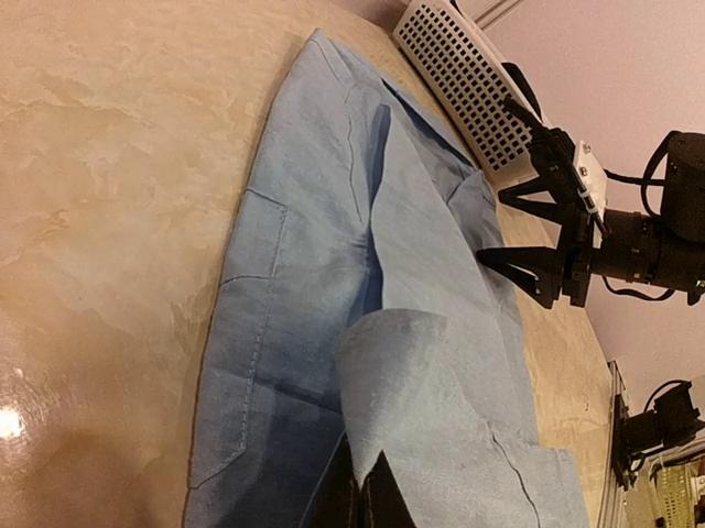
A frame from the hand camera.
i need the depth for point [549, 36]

Maybe 0.596 metres.

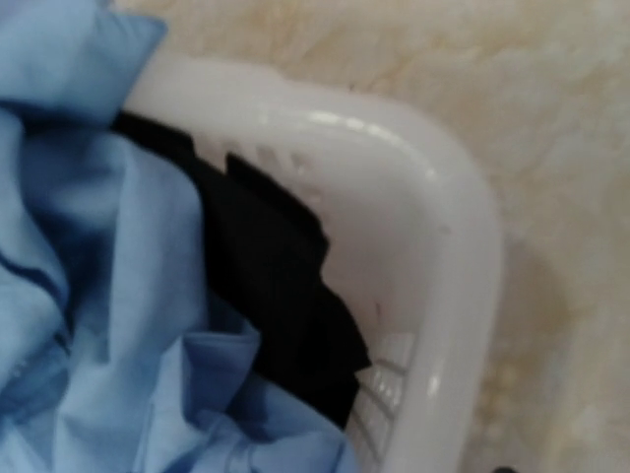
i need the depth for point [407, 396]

Maybe 0.101 metres.

